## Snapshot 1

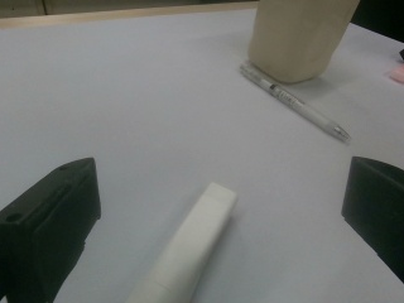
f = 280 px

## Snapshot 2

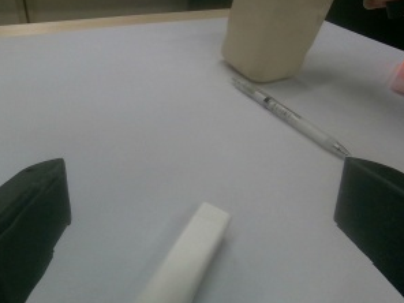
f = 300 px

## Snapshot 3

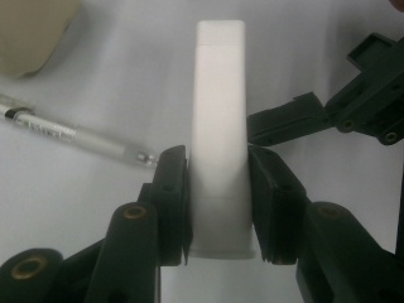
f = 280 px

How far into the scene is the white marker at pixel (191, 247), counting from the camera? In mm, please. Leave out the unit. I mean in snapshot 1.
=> 134
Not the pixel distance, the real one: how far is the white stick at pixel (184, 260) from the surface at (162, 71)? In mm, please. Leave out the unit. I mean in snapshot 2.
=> 244
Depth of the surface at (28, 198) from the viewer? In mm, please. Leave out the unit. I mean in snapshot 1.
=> 63
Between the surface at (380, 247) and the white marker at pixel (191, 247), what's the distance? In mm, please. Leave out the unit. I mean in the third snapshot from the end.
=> 82
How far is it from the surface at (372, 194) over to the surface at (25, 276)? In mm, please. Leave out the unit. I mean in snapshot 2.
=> 88
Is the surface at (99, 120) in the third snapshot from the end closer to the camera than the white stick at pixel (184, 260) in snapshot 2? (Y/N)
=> N
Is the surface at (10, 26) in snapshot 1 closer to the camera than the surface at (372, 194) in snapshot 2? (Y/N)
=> N
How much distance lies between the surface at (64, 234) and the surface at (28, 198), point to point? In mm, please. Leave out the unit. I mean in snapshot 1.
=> 13
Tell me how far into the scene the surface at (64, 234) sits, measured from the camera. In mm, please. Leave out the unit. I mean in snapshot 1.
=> 68
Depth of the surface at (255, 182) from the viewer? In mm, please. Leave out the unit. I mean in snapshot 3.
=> 77
